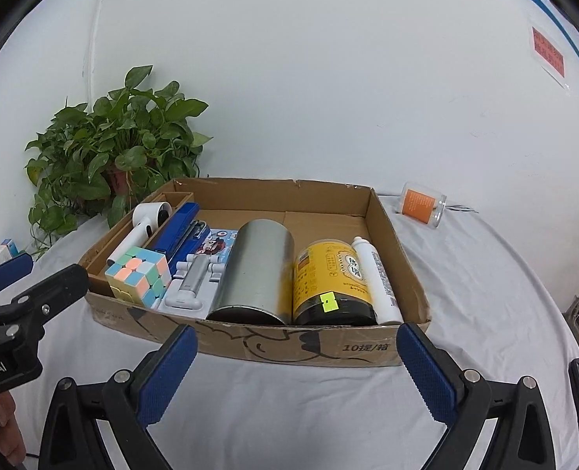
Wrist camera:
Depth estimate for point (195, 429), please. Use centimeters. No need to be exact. roughly 15 cm
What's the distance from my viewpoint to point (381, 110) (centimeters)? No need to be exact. roughly 52 cm
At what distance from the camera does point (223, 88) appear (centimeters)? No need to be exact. roughly 51 cm
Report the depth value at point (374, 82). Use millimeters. roughly 481 mm
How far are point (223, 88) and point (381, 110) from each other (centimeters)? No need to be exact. roughly 40 cm
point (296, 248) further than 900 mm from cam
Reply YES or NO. NO
